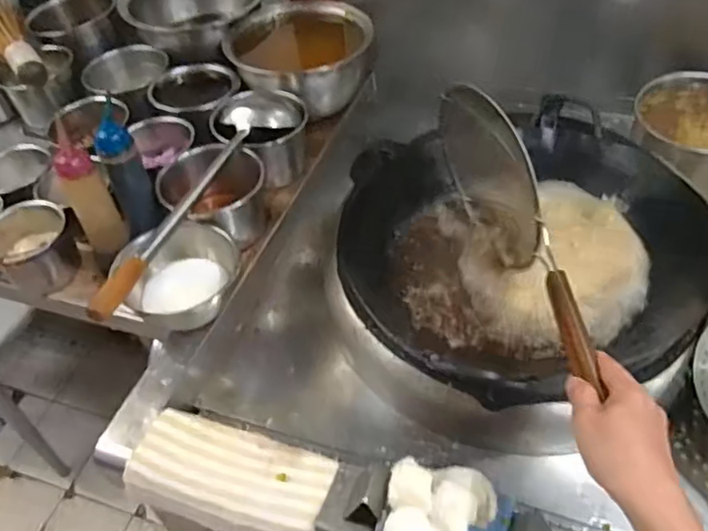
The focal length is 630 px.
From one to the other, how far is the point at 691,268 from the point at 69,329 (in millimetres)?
1726

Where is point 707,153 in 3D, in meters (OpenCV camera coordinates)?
(0.541, -0.171, 0.962)

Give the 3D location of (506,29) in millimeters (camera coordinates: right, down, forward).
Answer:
(361, -561, 1491)

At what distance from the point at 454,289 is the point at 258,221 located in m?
0.36

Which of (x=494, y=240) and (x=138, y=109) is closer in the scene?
(x=494, y=240)

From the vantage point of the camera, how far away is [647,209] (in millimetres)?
835

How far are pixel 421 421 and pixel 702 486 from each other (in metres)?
0.33

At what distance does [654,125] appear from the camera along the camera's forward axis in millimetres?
1002

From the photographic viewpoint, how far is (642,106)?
1.01 m

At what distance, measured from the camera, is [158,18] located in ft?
4.32

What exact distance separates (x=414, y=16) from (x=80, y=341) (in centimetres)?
136.2

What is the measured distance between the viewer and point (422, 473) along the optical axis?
63.4cm

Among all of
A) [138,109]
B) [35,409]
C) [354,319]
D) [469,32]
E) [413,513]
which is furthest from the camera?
[35,409]

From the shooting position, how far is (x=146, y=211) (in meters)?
0.96

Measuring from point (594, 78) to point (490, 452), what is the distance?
0.90 metres

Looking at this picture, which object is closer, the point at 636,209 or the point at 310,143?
the point at 636,209

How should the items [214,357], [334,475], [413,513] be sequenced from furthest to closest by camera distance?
1. [214,357]
2. [334,475]
3. [413,513]

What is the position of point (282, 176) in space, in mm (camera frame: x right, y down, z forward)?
(-125, -155, 1088)

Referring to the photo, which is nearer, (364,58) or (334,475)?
(334,475)

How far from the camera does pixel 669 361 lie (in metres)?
0.74

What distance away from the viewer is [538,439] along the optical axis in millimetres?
749

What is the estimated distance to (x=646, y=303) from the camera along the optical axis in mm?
757

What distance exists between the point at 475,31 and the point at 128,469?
1242 mm
